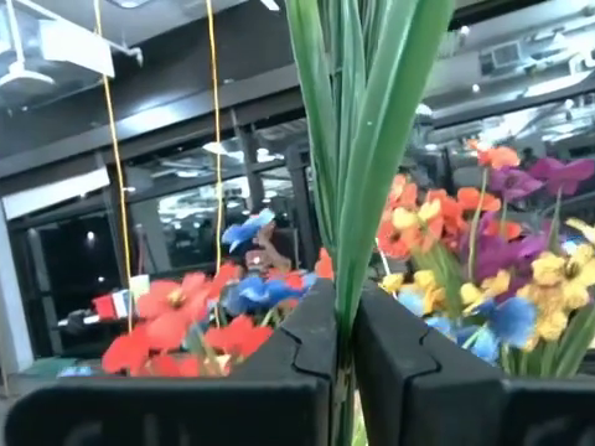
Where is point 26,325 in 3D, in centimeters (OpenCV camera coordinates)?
(-250.7, 94.8, 370.4)

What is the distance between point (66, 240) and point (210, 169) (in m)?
1.52

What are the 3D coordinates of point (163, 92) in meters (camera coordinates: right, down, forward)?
(-1.140, -1.110, 3.420)

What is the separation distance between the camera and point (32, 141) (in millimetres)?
3680

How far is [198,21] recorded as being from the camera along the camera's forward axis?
335.1 cm

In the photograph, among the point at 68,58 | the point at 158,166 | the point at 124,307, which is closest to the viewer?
the point at 124,307

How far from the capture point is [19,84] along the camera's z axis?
10.902 feet

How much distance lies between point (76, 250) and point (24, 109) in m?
1.41

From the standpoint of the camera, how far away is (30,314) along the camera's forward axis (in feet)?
12.16

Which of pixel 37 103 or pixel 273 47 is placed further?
pixel 37 103

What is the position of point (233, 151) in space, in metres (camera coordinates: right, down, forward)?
(-0.521, -0.583, 3.307)

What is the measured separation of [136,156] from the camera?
3.50 metres

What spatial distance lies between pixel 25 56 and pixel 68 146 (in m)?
0.84

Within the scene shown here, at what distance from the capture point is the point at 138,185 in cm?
352.0

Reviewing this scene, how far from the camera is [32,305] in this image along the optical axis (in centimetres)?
369.9

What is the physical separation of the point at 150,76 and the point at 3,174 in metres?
1.69

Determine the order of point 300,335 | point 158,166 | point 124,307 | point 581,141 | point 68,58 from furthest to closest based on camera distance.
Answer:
1. point 158,166
2. point 68,58
3. point 581,141
4. point 124,307
5. point 300,335

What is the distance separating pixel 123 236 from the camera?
11.554 feet

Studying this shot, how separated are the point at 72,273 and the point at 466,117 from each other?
11.550 ft

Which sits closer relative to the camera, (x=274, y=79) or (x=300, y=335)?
(x=300, y=335)

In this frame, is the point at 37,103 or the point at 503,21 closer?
the point at 503,21

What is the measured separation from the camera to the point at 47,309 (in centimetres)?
366.5

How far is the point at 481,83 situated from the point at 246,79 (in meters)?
1.76
